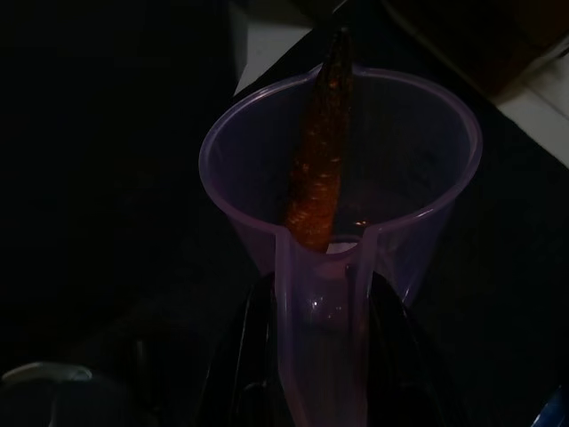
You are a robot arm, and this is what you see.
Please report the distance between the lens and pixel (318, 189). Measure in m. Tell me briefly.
Pixel (318, 189) is at a depth of 0.125 m.
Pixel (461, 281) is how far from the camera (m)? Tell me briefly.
Pixel (461, 281) sits 0.600 m from the camera.
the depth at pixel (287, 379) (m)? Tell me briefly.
The image puts pixel (287, 379) at a depth of 0.091 m.
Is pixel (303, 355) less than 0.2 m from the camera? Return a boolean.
true
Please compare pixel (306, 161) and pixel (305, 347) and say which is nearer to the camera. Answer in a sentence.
Of pixel (305, 347) and pixel (306, 161), the one nearer the lens is pixel (305, 347).
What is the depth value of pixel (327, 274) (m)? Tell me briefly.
Pixel (327, 274) lies at roughly 0.095 m from the camera.
